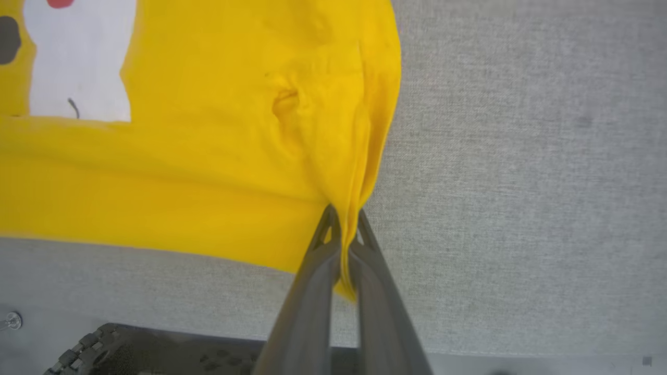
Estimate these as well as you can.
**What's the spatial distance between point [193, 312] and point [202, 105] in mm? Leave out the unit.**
129

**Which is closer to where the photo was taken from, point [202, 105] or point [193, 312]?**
point [202, 105]

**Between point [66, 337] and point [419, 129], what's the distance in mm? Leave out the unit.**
290

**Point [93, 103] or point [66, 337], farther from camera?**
point [66, 337]

